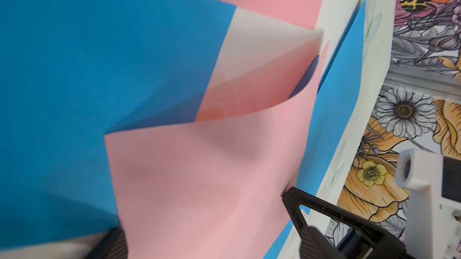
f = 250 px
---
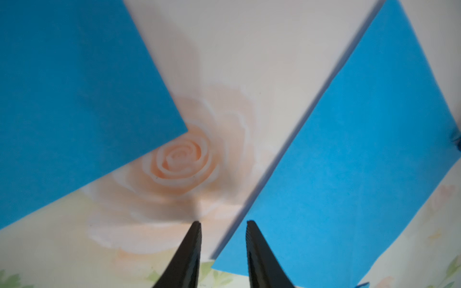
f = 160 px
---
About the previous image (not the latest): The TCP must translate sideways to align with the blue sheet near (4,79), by 4.7cm to the left.
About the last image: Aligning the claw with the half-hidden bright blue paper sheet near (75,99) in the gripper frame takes 6.2cm to the left and 7.2cm up.
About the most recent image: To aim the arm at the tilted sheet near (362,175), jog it 10.7cm to the right and 0.8cm up.
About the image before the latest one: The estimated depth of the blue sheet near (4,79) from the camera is 5.5cm.
